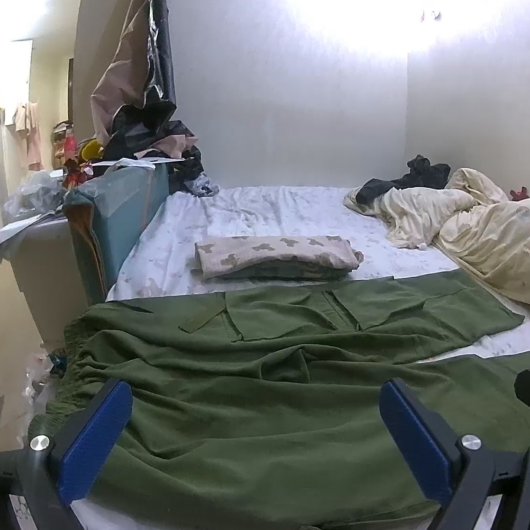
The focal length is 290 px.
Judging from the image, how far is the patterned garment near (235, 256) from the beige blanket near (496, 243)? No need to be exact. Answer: approximately 0.72 metres
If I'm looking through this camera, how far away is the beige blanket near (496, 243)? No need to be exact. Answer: approximately 0.60 metres
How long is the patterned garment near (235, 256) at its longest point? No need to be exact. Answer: approximately 0.36 metres
